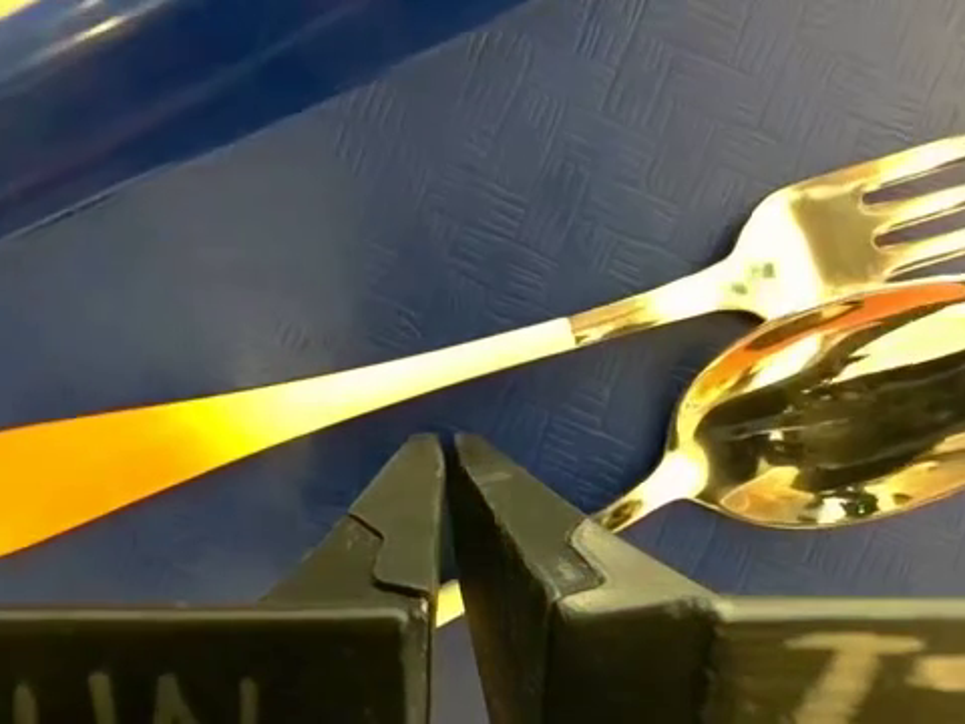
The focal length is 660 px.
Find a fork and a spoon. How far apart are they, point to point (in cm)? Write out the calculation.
Fork: at (21, 483), depth ~ 11.4 cm
Spoon: at (865, 405), depth ~ 10.4 cm
Difference across the image ~ 14.1 cm
Depth difference = 11.4 - 10.4 = 1.0 cm
Total distance = sqrt(difference across the image**2 + depth difference**2) = sqrt(14.1**2 + 1.0**2) = 14.1 cm
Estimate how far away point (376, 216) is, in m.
0.112
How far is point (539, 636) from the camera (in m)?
0.065
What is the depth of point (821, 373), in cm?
10.4
